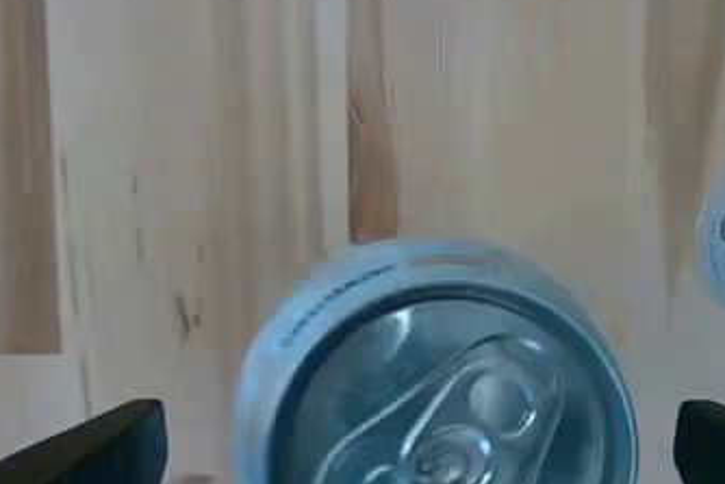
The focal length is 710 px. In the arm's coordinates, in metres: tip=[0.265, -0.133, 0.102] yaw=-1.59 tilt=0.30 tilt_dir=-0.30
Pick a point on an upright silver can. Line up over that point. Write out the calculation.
Upright silver can: at (435, 459)
Going straight down, the gripper lands at: (432, 434)
Gap right in the picture ≈ -0.001 m
Gap up in the picture ≈ -0.002 m
Picture right, in the arm's axes = (cos(yaw), sin(yaw)) = (cos(-1.59), sin(-1.59)) = (-0.019, -1.000)
Picture up, in the arm's axes = (-sin(yaw), cos(yaw)) = (1.000, -0.019)
Move = gap right · picture right + gap up · picture up = -0.001 · (-0.019, -1.000) + (-0.002) · (1.000, -0.019) = (-0.002, 0.001) m
Target = tip + move = (0.265, -0.133) + (-0.002, 0.001) = (0.263, -0.132) m
Distance to move = √((-0.002)² + 0.001²) = 0.002 m
Lined up already (within 0.02 m)? 0.002 < 0.02, so yes
